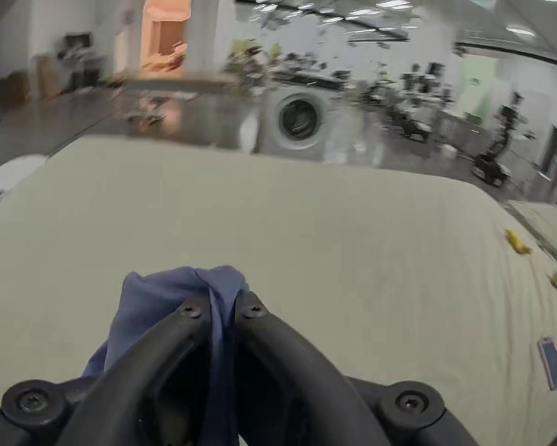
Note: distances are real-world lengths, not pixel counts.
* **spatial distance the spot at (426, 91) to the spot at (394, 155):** 2.0 m
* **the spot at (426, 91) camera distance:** 4.2 m
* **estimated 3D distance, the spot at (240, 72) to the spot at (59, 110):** 4.3 m
